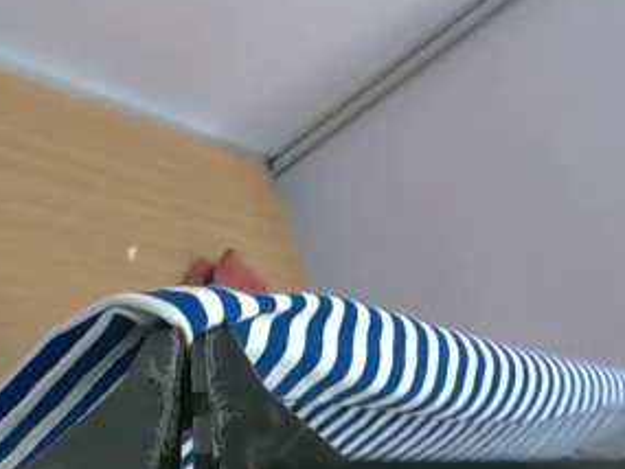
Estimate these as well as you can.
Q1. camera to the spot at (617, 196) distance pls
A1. 94.0 cm.

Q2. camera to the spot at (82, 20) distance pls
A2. 86.9 cm.

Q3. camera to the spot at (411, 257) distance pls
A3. 107.9 cm.

